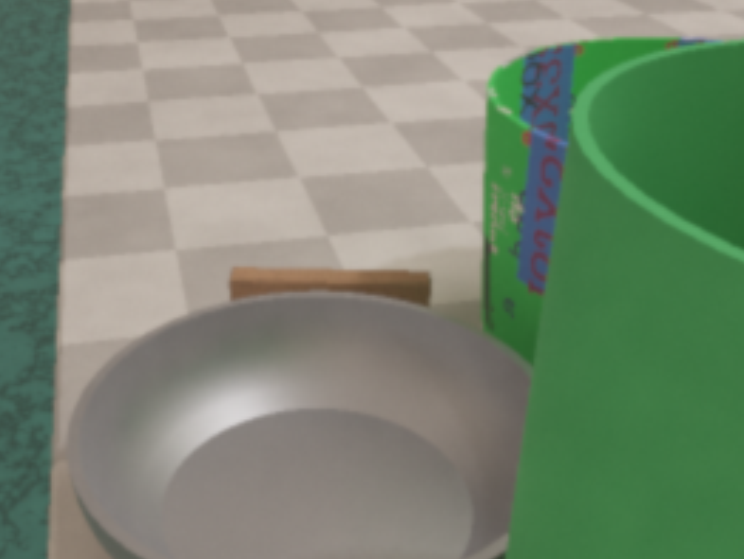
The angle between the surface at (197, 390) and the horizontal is 51 deg.
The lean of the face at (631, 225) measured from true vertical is 0 deg.
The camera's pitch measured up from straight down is 61 deg.
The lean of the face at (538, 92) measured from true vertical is 3 deg.
